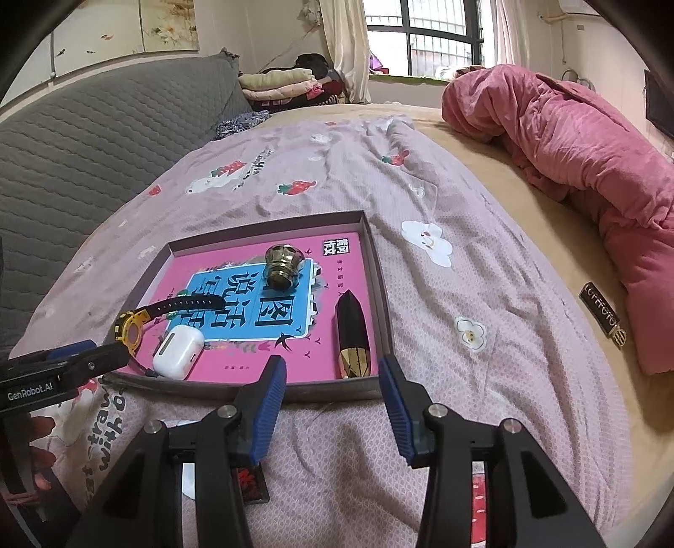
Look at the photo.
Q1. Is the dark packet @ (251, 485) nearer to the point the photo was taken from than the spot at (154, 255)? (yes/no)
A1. Yes.

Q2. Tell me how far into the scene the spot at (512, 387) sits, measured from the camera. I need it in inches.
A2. That's 6.7in.

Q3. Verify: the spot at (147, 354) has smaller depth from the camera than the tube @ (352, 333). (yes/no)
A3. No.

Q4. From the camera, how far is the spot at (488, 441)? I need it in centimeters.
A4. 6.2cm or so.

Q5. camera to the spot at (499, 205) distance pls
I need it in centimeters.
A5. It's roughly 38.3cm from the lens.

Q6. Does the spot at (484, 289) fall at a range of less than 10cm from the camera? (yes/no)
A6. No.

